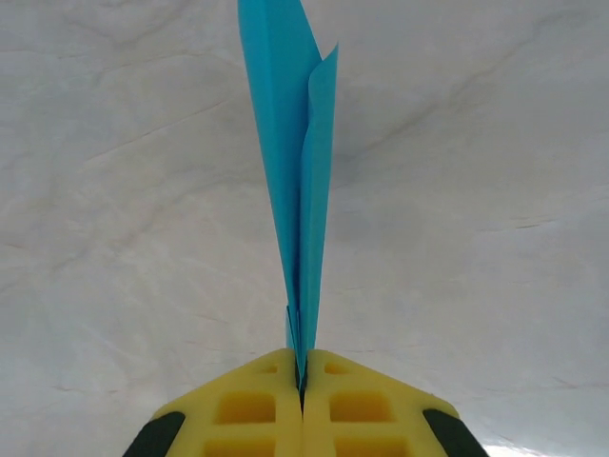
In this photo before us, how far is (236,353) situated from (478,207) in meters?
0.16

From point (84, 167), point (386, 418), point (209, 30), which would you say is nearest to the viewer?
point (386, 418)

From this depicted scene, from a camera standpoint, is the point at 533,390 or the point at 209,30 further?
the point at 209,30

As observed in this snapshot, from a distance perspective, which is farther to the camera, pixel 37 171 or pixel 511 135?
pixel 37 171

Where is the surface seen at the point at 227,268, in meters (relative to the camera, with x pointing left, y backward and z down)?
(0.042, -0.222, 0.023)

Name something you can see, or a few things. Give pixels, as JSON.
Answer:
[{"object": "paper plane", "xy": [300, 190]}]

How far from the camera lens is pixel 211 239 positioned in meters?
0.22

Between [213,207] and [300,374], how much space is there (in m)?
0.16

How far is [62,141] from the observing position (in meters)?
0.25

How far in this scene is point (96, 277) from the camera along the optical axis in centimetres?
24.4

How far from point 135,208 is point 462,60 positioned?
20.7 centimetres

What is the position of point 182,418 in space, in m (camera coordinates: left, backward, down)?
(0.019, -0.061, 0.031)

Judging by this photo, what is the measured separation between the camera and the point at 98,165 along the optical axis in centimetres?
24.3

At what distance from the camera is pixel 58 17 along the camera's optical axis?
9.80 inches

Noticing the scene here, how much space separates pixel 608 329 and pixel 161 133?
0.862ft

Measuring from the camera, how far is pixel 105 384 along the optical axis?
0.798 ft

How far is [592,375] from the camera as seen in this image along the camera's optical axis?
0.585ft

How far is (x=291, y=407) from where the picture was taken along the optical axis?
6.4cm
